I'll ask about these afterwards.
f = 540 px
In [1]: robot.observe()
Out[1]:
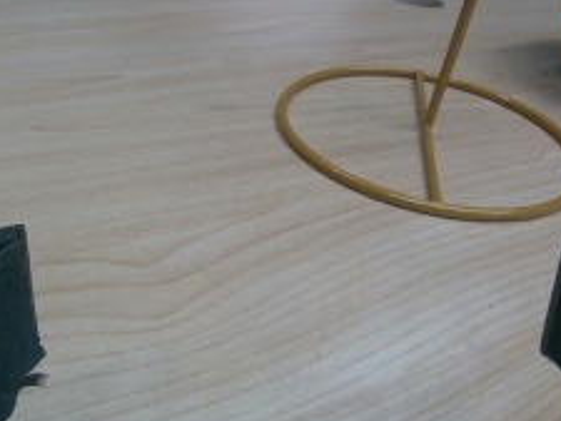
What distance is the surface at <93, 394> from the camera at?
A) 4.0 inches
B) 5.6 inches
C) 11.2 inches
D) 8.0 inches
B
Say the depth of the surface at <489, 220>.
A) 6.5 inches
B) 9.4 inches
B
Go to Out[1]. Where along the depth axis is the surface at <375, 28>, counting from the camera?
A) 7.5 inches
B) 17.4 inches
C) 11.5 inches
B
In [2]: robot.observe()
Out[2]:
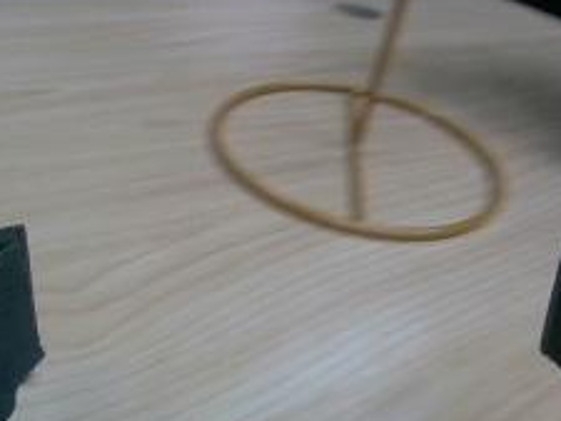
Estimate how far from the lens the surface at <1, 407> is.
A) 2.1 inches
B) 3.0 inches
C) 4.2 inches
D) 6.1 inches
B
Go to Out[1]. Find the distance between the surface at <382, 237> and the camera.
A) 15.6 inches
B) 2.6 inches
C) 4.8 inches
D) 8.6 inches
D
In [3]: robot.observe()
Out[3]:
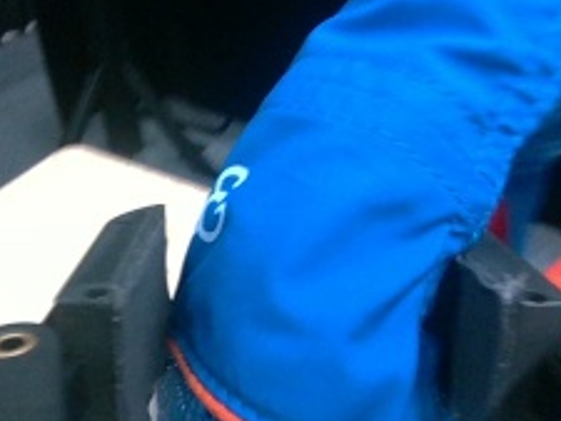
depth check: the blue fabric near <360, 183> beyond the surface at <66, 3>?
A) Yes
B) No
B
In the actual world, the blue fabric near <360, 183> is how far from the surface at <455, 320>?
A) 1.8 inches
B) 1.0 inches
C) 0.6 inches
B
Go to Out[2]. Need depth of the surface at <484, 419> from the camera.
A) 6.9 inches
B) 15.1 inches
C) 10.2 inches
A
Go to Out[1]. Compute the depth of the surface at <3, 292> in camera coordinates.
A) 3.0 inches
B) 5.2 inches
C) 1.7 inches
A
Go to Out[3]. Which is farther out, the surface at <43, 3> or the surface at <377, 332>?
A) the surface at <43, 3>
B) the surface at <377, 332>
A
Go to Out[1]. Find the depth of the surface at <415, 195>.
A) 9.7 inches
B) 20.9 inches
A
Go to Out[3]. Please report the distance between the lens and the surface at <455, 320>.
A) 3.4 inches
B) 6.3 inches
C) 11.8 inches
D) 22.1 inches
A
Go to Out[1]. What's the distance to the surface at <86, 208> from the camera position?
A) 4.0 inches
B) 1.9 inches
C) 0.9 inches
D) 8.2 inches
D
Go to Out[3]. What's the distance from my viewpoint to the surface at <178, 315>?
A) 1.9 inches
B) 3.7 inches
B
